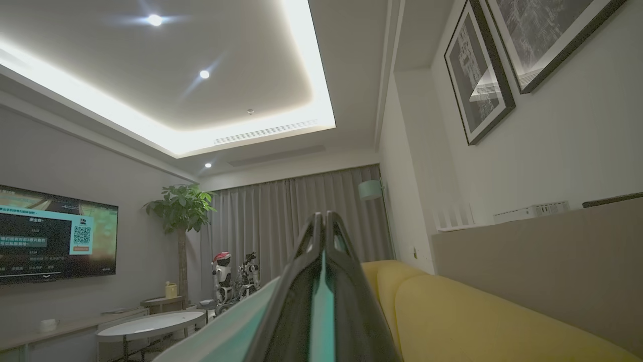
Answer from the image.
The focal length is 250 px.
depth reading for the point at (108, 108) (m): 2.4
the point at (273, 51)–the point at (167, 72) distance (m): 0.9
the point at (273, 51) depth from viewpoint (m): 2.0
